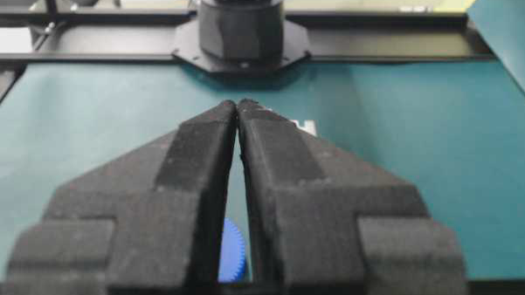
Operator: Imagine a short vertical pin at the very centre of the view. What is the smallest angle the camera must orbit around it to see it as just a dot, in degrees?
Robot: 54
